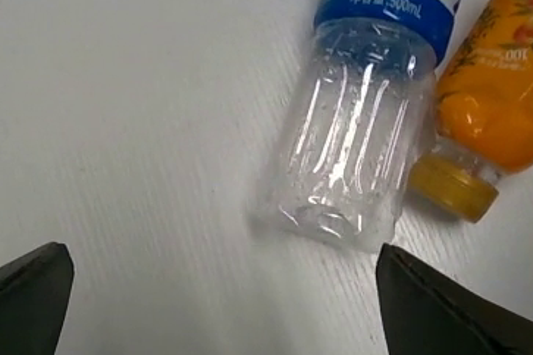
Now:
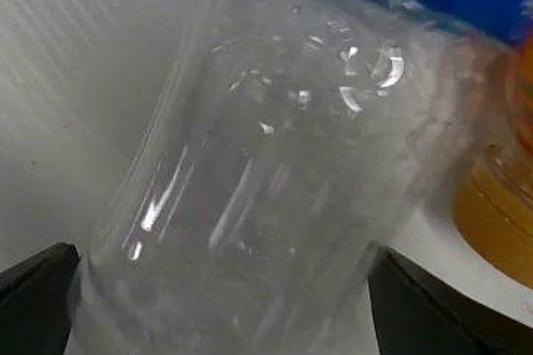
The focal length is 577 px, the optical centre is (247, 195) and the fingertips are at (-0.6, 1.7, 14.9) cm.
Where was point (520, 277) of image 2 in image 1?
[451, 210]
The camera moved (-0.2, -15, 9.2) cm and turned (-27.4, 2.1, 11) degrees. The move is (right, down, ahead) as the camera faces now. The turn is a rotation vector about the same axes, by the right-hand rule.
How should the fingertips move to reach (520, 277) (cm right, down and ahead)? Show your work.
Same point in image 1: (451, 210)
Lens distortion: small
With the camera's turn undone = (451, 210) rotated by (27.4, -2.1, -11) degrees = (422, -126)
Parallax in y = -126 - 277 = -403 px
Pixels from centre = -126 - 195 = -321 px
Depth = (focal length * move down - pixels from centre * move ahead) / parallax = (577 * (-15) - (-321) * 9.2) / (-403) = (-8655 - (-2953.2)) / (-403) = -5701.8 / (-403) = 14.1 cm
Right of the camera = (x - centre x) * depth / focal length = (520 - 247) * 14.1 / 577 = 6.7 cm
Down from the camera = (y - centre y) * depth / focal length = (277 - 195) * 14.1 / 577 = 2.0 cm
From the fingertips = (right, down, depth) - fingertips = (6.7, 2.0, 14.1) - (-0.6, 1.7, 14.9) = (7.3, 0.3, -0.8) cm
Between the fingers? no
